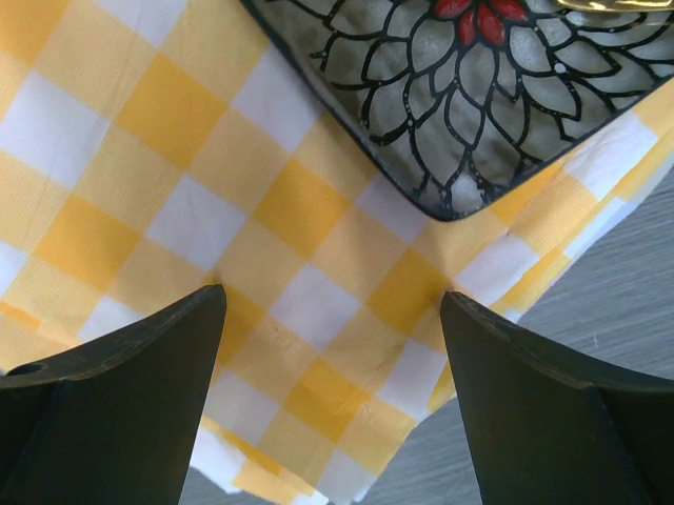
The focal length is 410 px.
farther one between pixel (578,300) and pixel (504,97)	Pixel (578,300).
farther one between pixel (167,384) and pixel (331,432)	Pixel (331,432).
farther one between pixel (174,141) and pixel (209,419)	Pixel (209,419).
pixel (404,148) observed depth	4.7 in.
